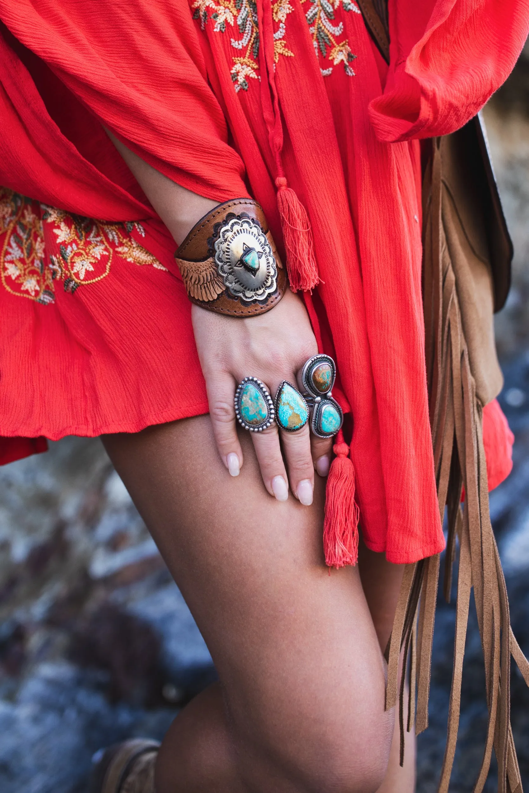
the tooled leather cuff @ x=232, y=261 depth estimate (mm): 603
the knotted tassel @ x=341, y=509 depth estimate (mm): 632
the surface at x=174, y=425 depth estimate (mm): 653
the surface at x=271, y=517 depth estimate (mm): 640
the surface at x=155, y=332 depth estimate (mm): 659
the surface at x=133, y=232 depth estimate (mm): 674
